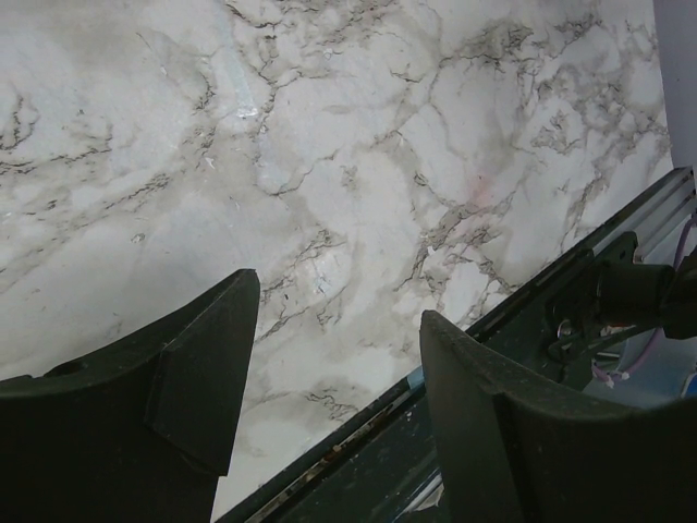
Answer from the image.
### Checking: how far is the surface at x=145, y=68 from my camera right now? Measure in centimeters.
That's 19.6 centimeters.

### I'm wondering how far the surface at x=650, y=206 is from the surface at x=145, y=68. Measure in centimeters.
Just about 59.1 centimeters.

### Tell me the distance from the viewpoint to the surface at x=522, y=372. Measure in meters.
I'd estimate 0.090 meters.

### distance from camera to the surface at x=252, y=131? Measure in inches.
That's 9.0 inches.

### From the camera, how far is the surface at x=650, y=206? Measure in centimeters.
I'd estimate 54.1 centimeters.

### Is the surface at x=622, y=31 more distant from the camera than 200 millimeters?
Yes

